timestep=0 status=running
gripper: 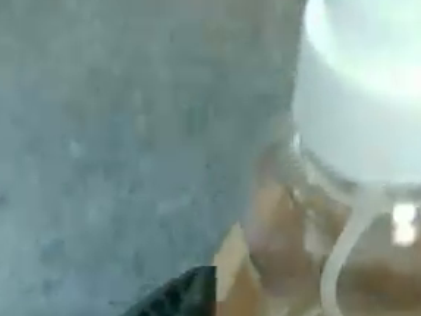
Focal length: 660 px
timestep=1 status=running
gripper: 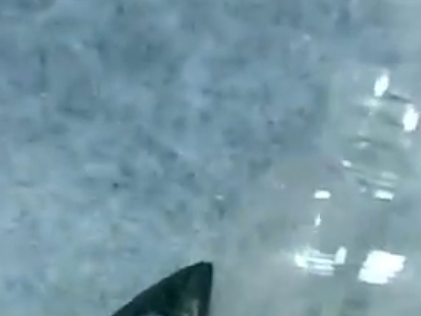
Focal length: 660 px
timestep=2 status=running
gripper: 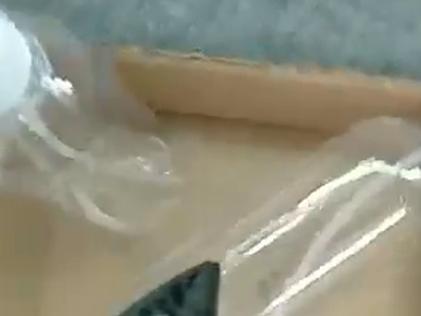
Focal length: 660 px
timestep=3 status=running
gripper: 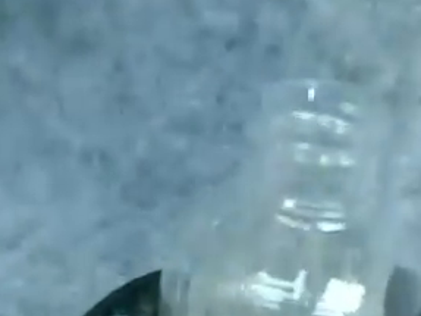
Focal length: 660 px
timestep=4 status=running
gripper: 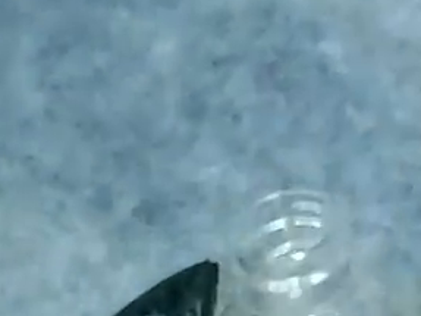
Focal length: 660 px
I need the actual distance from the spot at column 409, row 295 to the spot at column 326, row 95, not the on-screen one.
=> 4.3 cm
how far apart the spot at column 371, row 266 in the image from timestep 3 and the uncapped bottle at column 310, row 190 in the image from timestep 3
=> 1.9 cm
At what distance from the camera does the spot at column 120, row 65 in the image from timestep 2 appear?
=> 20.4 cm
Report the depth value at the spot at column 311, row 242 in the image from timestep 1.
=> 13.2 cm
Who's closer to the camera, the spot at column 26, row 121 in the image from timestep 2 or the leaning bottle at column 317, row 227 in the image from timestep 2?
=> the spot at column 26, row 121 in the image from timestep 2
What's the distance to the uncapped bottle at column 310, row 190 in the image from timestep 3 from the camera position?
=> 11.7 cm
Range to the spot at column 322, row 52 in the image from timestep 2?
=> 23.3 cm
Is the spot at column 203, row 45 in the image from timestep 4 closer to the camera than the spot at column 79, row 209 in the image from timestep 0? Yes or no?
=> yes
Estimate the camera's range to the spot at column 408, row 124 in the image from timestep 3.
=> 11.8 cm
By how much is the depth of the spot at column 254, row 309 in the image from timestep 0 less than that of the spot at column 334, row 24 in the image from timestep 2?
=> 8.3 cm
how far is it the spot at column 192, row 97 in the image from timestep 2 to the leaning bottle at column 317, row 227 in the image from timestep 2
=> 5.9 cm
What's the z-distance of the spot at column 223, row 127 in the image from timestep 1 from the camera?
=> 12.5 cm
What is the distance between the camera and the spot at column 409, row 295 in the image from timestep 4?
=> 12.1 cm
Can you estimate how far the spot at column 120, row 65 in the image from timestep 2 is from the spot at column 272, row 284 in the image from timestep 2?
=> 8.5 cm
